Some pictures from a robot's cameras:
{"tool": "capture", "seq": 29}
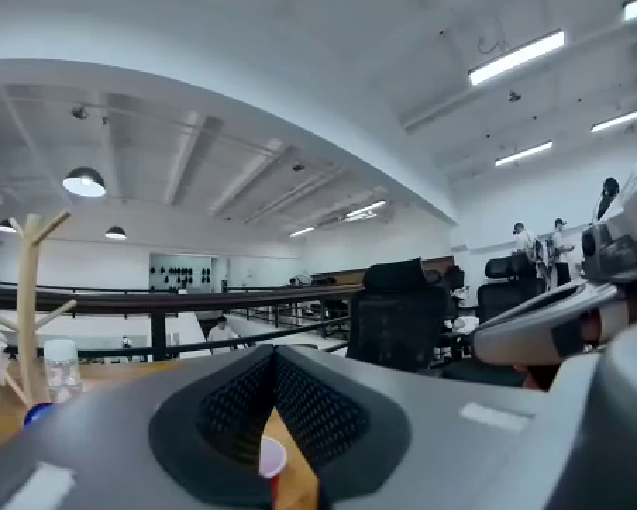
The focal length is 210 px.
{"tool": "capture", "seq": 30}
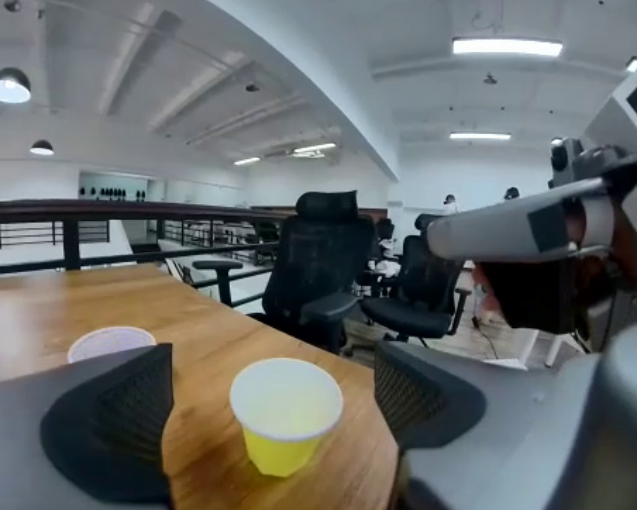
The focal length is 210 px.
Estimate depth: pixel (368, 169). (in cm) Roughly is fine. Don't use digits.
Five hundred seventy-four centimetres
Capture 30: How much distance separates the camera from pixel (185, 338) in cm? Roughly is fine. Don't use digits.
Twenty-seven centimetres
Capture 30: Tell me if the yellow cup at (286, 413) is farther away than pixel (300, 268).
No
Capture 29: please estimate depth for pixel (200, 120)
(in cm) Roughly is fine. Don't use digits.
Two hundred sixty-one centimetres
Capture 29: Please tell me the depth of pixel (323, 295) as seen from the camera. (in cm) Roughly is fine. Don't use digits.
One hundred thirty-three centimetres
